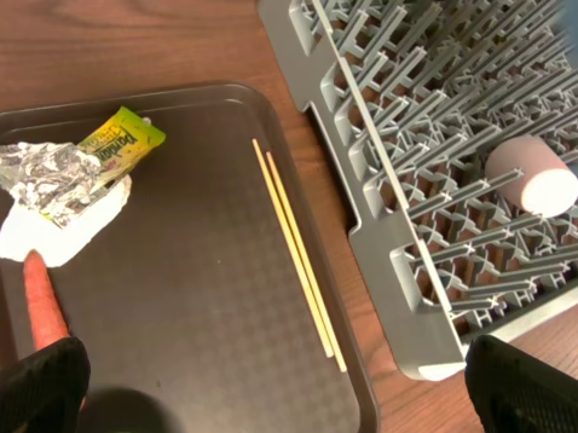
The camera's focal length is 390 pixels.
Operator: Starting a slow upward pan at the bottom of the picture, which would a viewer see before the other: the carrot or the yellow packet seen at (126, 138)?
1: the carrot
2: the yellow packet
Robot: 1
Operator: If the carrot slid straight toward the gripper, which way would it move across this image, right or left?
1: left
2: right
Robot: 2
